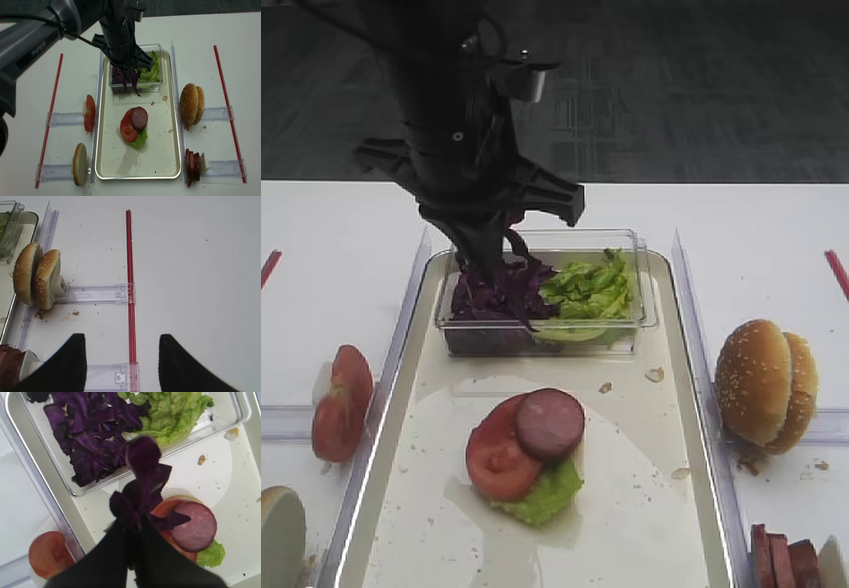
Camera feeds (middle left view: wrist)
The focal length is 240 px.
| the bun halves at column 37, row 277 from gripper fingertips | 9 in |
